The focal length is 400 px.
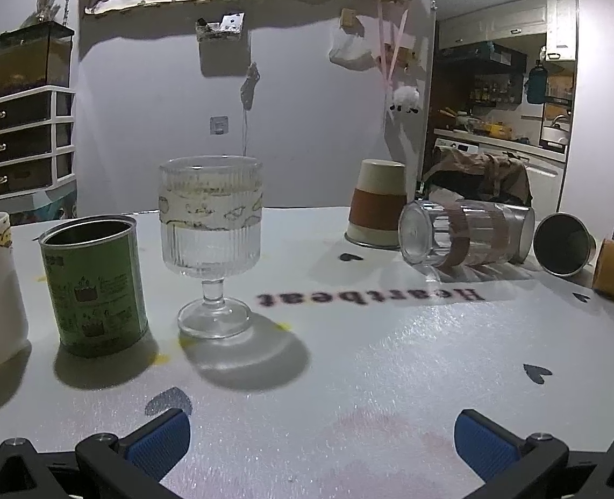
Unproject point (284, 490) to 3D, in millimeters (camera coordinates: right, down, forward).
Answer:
(-11, 106, 156)

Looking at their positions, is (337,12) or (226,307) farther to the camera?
(337,12)

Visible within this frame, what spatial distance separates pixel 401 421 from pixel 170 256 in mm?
182

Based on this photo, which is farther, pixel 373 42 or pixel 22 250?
pixel 373 42

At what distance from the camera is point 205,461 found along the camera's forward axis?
0.169 meters

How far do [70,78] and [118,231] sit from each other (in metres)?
1.070

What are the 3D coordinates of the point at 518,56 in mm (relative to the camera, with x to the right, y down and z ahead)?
(1580, -1578, 2551)

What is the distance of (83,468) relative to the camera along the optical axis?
0.072 metres

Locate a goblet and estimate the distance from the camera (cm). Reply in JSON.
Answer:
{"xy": [212, 244], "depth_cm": 25.3}

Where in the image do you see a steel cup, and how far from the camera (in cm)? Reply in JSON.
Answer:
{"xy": [563, 249], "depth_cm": 45.3}

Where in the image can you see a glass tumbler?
(466, 241)

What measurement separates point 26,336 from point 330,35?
1.168 metres

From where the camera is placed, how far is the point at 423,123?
1.265 metres

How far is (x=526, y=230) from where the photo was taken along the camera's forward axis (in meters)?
0.460

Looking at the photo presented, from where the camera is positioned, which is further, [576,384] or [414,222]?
[414,222]

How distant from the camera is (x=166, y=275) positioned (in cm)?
38.6

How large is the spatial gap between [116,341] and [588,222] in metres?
2.069

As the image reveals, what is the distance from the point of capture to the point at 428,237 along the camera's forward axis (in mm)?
403

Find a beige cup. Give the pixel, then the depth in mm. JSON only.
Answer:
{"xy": [377, 204], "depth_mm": 480}

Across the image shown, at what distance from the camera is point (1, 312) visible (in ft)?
0.708

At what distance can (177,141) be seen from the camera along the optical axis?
45.30 inches

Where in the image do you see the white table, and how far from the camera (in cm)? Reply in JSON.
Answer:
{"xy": [377, 357], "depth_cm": 26.4}
